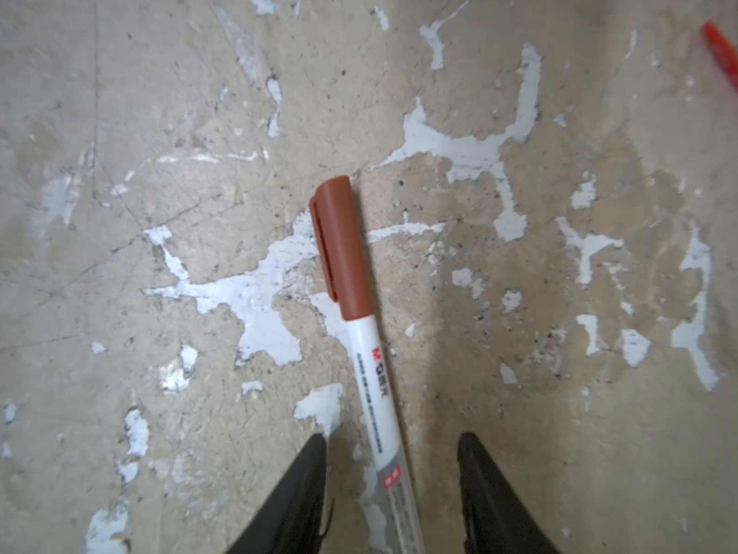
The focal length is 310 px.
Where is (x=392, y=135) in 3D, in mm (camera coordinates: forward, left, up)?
(110, -9, 47)

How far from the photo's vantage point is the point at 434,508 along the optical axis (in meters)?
0.112

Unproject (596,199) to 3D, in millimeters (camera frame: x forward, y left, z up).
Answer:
(120, -93, 29)

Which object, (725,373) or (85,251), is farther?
(725,373)

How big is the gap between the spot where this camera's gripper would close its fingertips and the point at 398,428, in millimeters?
9

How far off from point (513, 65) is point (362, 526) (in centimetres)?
16.7

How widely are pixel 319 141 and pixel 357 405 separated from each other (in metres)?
0.085

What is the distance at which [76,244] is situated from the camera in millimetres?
98

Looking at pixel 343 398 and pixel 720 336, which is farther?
pixel 720 336

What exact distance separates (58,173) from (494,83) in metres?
0.145

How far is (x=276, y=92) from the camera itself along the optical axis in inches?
4.14

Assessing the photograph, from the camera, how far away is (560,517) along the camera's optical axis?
11.8 cm

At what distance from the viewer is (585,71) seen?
120 millimetres

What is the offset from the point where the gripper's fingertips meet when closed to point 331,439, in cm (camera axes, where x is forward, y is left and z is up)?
(1.2, 2.0, -0.1)

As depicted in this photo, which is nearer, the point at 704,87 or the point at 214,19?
the point at 214,19

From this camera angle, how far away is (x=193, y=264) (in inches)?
4.02

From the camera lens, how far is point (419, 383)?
11.1 cm

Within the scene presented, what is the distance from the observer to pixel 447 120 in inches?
4.42

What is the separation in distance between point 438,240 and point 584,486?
0.110 metres

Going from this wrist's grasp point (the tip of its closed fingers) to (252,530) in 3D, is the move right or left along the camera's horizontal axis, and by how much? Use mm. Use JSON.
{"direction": "left", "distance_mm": 30}

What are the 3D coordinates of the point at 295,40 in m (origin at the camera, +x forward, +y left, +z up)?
(0.106, 0.024, 0.074)

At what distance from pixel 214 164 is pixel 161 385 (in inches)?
2.61

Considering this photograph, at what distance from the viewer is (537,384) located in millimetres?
117

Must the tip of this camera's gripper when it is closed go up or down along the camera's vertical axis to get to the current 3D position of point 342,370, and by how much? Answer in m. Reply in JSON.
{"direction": "up", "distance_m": 0.021}

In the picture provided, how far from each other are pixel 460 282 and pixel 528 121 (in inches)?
2.54
